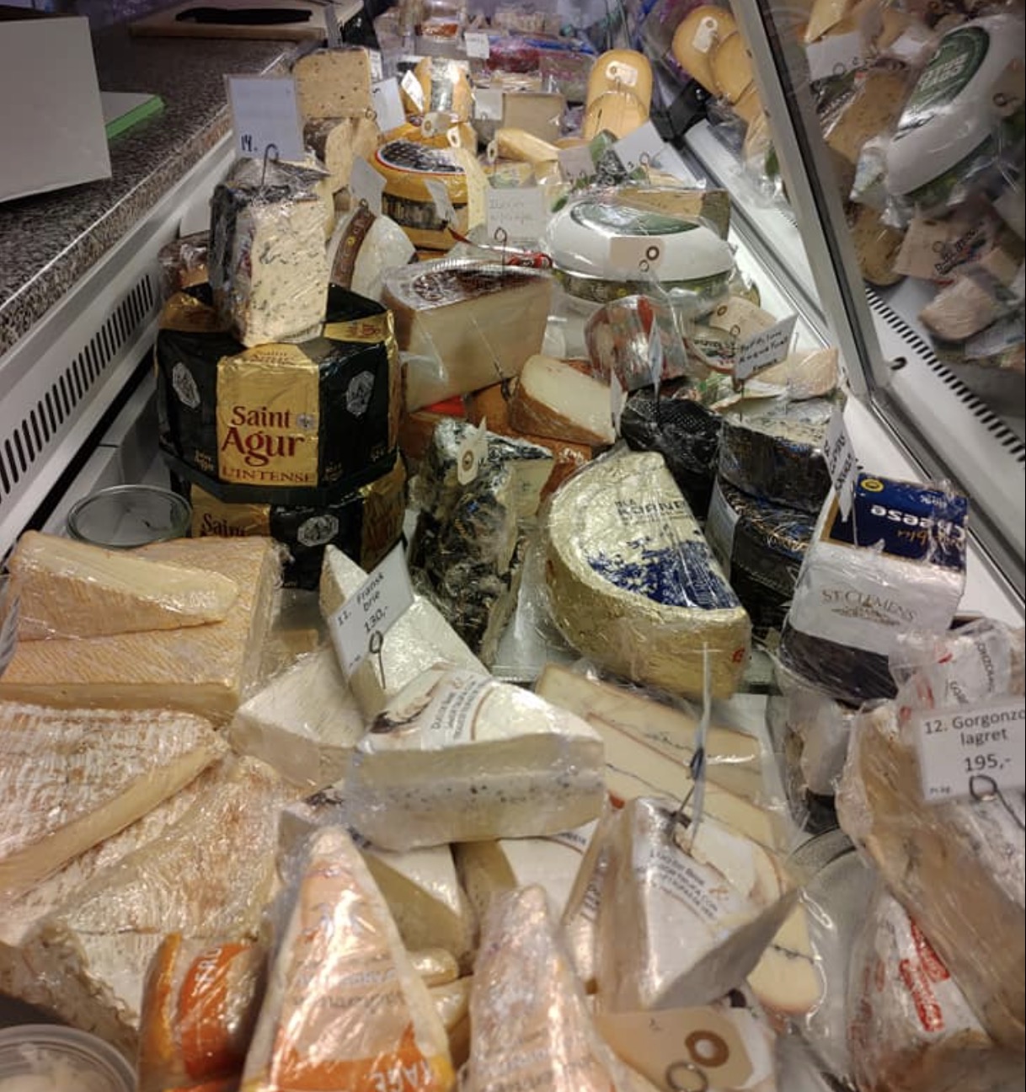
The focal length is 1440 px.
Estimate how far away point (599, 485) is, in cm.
119.4
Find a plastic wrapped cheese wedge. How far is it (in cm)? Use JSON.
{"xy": [472, 764], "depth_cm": 82.5}
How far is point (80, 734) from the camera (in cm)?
92.2
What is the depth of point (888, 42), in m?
1.240
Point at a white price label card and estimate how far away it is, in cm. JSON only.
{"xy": [371, 611], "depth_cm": 94.9}
